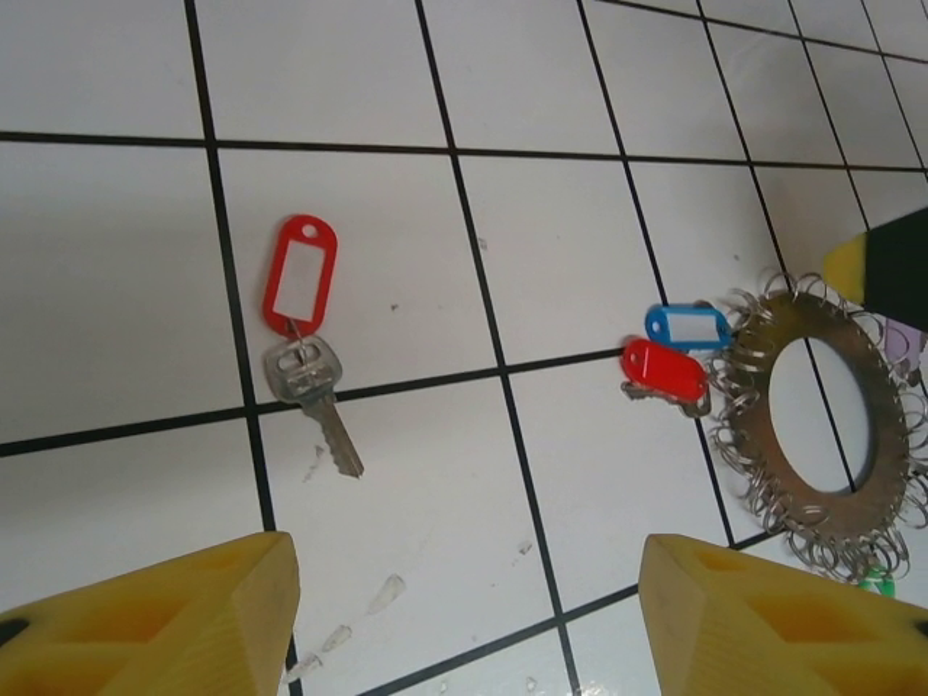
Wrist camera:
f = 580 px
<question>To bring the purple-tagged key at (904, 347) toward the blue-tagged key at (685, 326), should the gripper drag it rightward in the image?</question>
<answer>no</answer>
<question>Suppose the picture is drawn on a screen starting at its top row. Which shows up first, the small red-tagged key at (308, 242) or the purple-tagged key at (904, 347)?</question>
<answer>the small red-tagged key</answer>
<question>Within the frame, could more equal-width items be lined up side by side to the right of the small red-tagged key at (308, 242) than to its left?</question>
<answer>yes</answer>
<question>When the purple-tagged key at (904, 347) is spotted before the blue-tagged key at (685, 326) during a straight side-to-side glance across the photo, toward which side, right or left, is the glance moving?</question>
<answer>left</answer>
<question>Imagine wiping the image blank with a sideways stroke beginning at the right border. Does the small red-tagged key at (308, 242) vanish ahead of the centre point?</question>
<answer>no</answer>
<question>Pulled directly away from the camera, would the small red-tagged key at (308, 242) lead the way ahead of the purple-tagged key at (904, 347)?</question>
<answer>no</answer>
